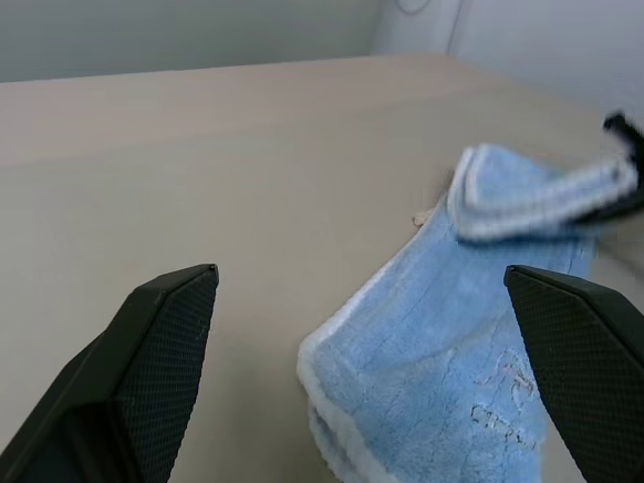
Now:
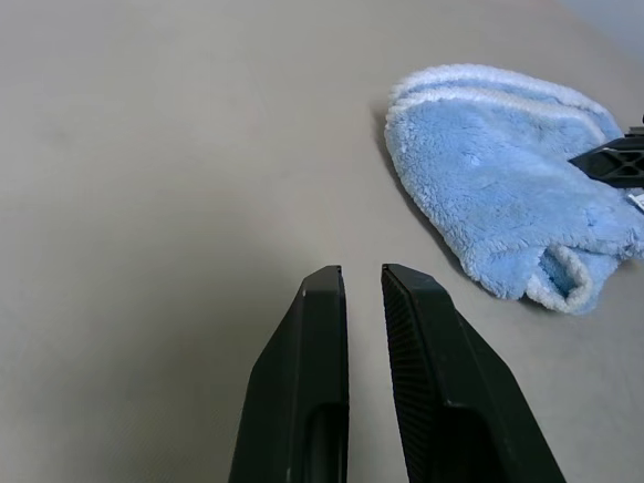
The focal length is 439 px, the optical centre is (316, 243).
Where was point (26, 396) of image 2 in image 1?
out of view
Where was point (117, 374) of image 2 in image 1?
out of view
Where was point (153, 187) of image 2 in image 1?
hidden
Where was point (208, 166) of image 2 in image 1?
hidden
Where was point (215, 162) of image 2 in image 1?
hidden
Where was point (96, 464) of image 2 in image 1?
out of view
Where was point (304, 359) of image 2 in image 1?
on the gripper
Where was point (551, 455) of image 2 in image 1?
on the gripper
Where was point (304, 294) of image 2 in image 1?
on the gripper
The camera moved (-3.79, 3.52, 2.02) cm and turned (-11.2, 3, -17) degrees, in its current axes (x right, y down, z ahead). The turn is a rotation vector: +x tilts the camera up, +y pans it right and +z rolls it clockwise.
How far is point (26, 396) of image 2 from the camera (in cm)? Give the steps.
Match in image 1: out of view, so can't triangulate
Estimated depth ≈ 10.8 cm
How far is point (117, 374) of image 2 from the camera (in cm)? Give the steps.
Match in image 1: out of view, so can't triangulate
Estimated depth ≈ 11.8 cm
